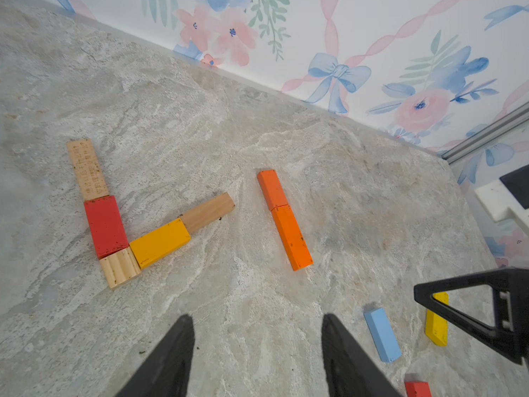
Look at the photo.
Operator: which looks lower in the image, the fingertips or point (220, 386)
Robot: point (220, 386)
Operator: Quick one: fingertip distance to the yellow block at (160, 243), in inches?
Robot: 8.1 inches
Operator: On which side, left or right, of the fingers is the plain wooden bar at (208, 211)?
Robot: left
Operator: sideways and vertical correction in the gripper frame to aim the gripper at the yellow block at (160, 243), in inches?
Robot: left by 4.4 inches, down by 3.3 inches
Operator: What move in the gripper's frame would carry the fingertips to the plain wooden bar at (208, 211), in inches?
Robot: left by 2.6 inches, down by 3.1 inches, forward by 8.0 inches
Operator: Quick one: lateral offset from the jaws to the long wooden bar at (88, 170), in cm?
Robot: left by 19.5 centimetres
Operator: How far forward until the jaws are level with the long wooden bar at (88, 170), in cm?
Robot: 18.8 centimetres
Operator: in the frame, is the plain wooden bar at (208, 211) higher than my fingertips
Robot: yes
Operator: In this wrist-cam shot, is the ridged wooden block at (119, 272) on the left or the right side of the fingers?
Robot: left
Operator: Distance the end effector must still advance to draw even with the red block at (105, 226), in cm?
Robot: 14.6 centimetres
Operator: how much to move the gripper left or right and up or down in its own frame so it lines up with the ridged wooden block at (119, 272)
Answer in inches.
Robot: left by 5.6 inches, down by 3.6 inches
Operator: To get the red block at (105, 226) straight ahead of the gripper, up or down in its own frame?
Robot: down
